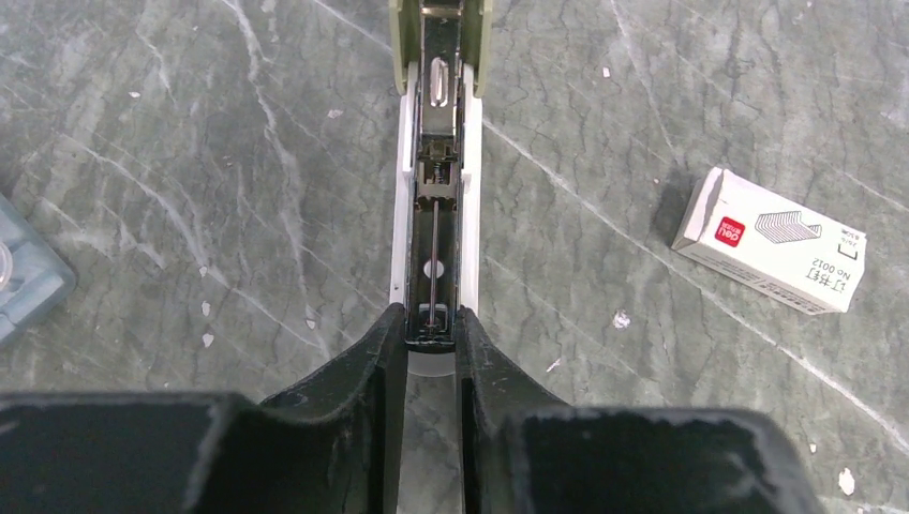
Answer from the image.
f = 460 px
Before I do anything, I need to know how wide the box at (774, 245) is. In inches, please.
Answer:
It measures about 1.2 in.
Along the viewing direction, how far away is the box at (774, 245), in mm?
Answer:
Around 155 mm.
